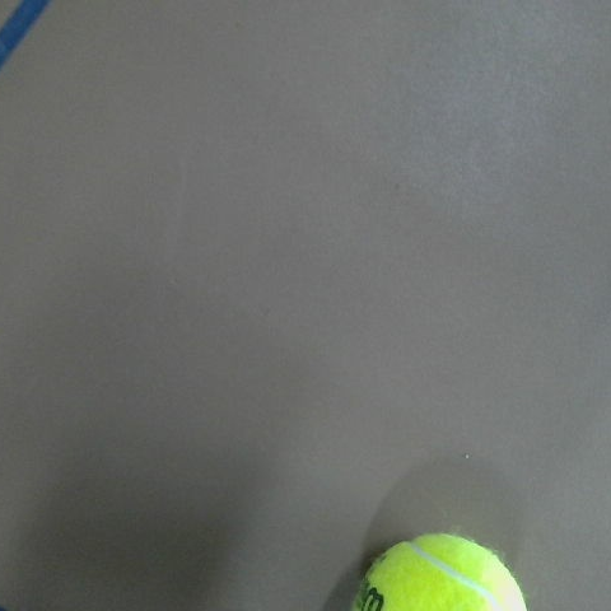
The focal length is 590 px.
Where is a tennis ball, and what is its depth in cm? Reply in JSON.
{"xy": [430, 572], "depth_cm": 21.6}
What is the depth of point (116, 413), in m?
0.254
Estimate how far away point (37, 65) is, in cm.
25.5
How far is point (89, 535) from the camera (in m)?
0.251
